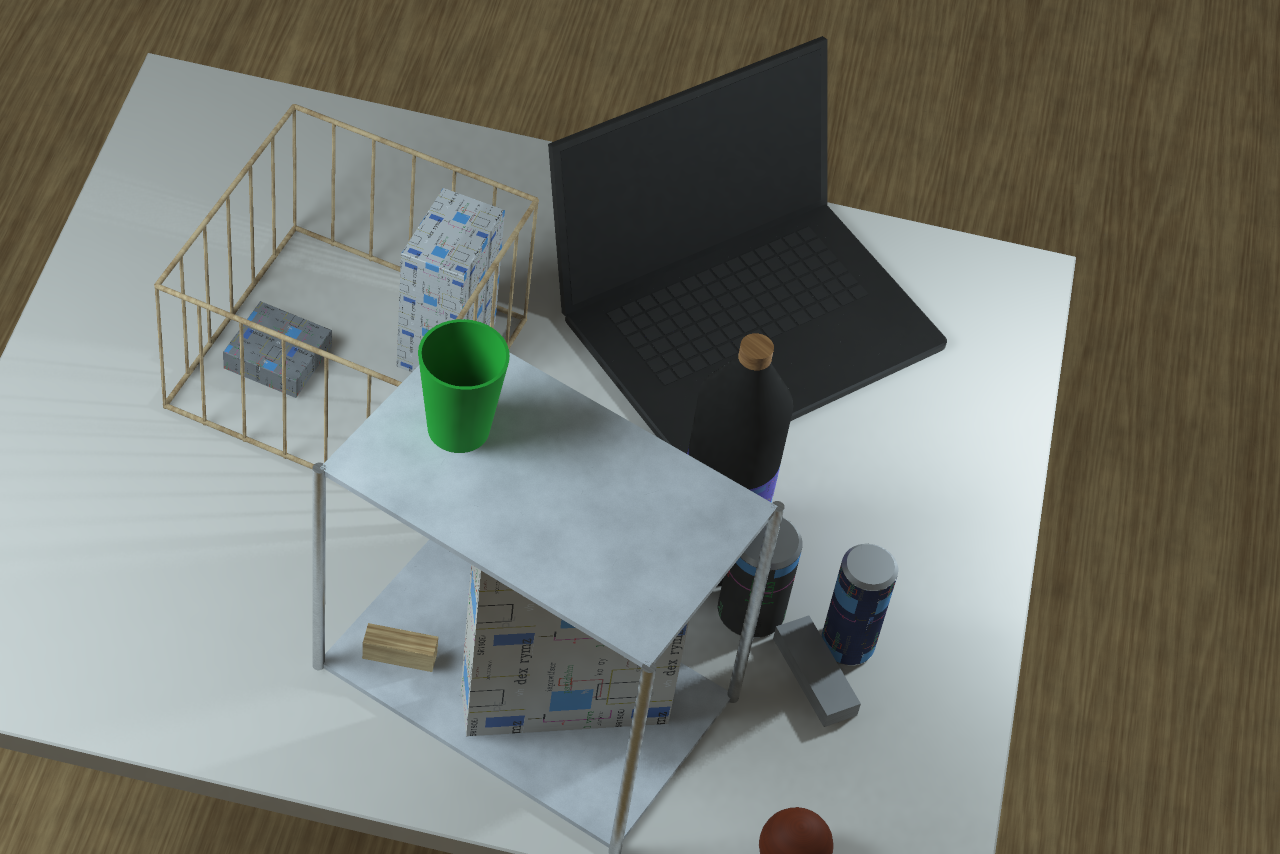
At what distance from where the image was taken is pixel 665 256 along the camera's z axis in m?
2.743

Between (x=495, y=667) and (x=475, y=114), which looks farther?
(x=475, y=114)

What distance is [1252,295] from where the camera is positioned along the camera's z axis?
13.404 ft

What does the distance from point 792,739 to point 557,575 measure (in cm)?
39.1

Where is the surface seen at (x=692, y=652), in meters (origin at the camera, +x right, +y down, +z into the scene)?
(0.050, 0.216, 2.472)

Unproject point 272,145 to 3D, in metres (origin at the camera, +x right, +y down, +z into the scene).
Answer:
(-0.369, -0.283, 2.596)

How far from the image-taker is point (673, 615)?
212.7cm

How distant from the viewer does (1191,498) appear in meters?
3.817

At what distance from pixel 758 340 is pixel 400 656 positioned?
17.71 inches

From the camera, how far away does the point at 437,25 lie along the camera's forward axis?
4.284 m

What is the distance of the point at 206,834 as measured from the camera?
3311 millimetres

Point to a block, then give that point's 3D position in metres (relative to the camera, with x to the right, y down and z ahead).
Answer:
[400,647], at (-0.222, 0.205, 2.402)

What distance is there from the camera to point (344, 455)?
7.203ft

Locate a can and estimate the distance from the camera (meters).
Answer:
(859, 603), 2.396 meters

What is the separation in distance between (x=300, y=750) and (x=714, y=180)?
769mm

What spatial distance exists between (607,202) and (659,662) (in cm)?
55.4

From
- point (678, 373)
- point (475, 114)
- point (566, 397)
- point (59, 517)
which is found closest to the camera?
point (566, 397)

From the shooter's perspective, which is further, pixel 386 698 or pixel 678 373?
pixel 678 373

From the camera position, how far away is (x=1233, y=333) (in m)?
4.031
